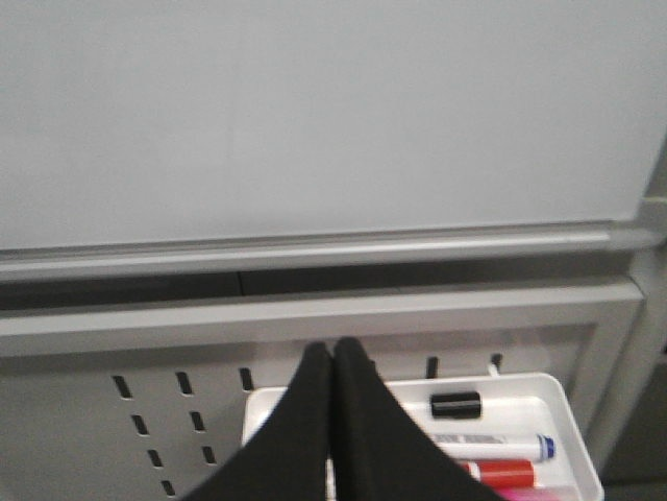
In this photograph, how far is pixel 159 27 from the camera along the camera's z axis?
200 millimetres

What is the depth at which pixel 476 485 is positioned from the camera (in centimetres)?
6.4

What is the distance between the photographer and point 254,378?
332 millimetres

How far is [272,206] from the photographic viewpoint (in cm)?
24.8

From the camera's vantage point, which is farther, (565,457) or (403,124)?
(565,457)

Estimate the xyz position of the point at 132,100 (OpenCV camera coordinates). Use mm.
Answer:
(-86, -58, 215)

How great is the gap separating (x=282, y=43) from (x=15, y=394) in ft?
0.939

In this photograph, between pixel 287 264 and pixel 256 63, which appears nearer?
pixel 256 63

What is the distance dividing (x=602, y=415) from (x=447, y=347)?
0.124 metres

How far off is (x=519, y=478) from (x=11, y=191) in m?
0.304

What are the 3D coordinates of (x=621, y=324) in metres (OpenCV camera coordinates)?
(0.165, 0.049, 0.300)

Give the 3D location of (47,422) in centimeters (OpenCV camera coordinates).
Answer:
(-19.6, 12.3, 34.8)

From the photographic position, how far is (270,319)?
0.286 metres

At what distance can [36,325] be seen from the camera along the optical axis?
0.953 ft

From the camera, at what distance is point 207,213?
0.817 feet

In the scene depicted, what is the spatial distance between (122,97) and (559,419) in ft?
0.985

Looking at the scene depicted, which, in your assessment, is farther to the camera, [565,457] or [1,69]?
[565,457]

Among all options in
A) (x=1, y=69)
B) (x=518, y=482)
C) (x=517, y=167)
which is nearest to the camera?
(x=1, y=69)

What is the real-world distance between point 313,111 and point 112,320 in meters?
0.170

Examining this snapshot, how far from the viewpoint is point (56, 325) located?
0.952 ft

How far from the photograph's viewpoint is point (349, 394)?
88 millimetres

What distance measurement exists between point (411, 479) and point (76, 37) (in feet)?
0.677

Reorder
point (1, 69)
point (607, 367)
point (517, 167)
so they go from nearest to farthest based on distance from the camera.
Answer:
point (1, 69)
point (517, 167)
point (607, 367)
